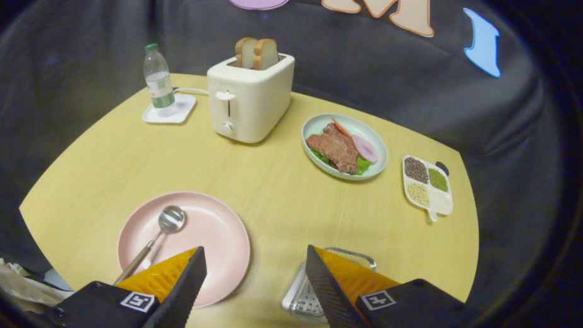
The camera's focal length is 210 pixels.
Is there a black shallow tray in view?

No

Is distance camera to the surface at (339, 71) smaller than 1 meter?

Yes

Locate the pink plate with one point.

(219, 232)

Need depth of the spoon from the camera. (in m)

Estimated at 0.249 meters.

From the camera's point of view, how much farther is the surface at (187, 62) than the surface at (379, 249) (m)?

The gap is 0.384 meters.

